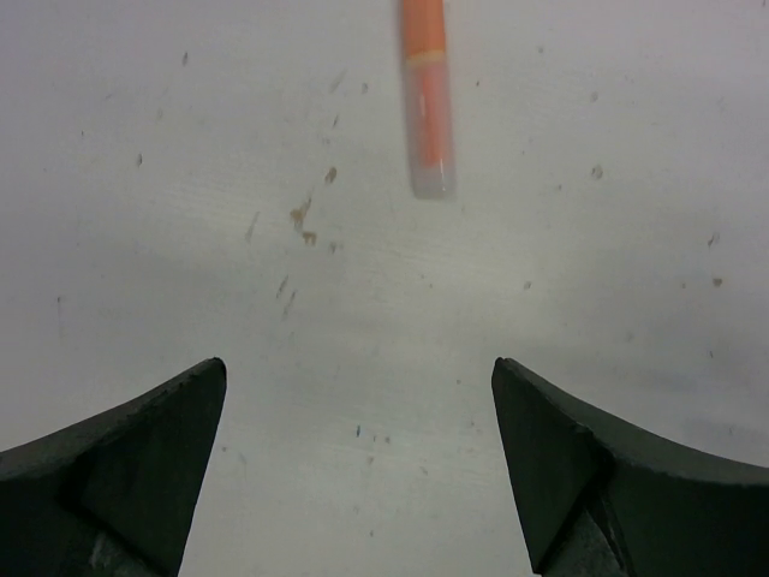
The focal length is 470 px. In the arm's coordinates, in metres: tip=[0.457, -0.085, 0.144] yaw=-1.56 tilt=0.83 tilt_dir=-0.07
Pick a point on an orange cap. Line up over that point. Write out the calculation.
Orange cap: at (428, 29)
Going straight down, the gripper lands at: (356, 330)
Error right in the picture ≈ 0.042 m
Error up in the picture ≈ 0.178 m
Picture right, in the arm's axes = (cos(yaw), sin(yaw)) = (cos(-1.56), sin(-1.56)) = (0.011, -1.000)
Picture up, in the arm's axes = (-sin(yaw), cos(yaw)) = (1.000, 0.011)
Move = error right · picture right + error up · picture up = 0.042 · (0.011, -1.000) + 0.178 · (1.000, 0.011) = (0.178, -0.040) m
New position = tip + move = (0.457, -0.085) + (0.178, -0.040) = (0.635, -0.125) m
Length of the move = √(0.178² + (-0.040)²) = 0.182 m
Lined up already (within 0.02 m)? 0.182 ≥ 0.02, so no
